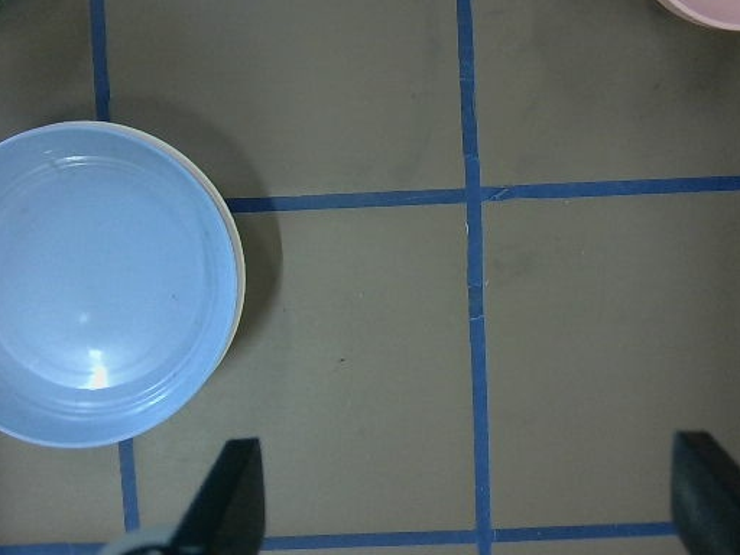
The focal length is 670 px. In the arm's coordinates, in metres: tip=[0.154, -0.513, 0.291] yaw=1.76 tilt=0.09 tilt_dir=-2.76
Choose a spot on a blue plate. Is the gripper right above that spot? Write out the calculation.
Blue plate: at (97, 257)
Where the gripper would land: (440, 289)
Gap right in the picture ≈ -0.231 m
Gap up in the picture ≈ 0.025 m
Picture right, in the arm's axes = (cos(yaw), sin(yaw)) = (cos(1.76), sin(1.76)) = (-0.188, 0.982)
Picture up, in the arm's axes = (-sin(yaw), cos(yaw)) = (-0.982, -0.188)
Move = gap right · picture right + gap up · picture up = -0.231 · (-0.188, 0.982) + 0.025 · (-0.982, -0.188) = (0.019, -0.232) m
New position = tip + move = (0.154, -0.513) + (0.019, -0.232) = (0.173, -0.745) m
Length of the move = √(0.019² + (-0.232)²) = 0.233 m
Lined up (within 0.02 m)? 0.233 ≥ 0.02, so no
